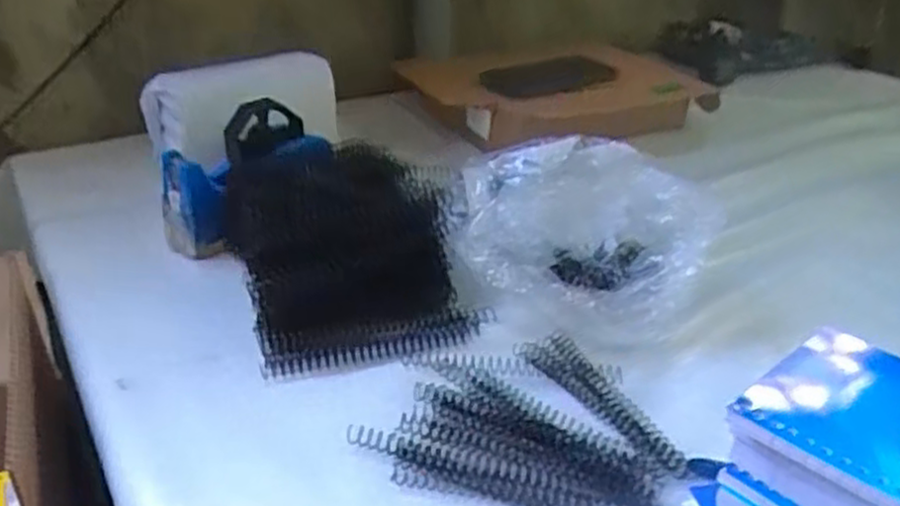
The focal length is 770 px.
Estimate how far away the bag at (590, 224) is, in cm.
63.4
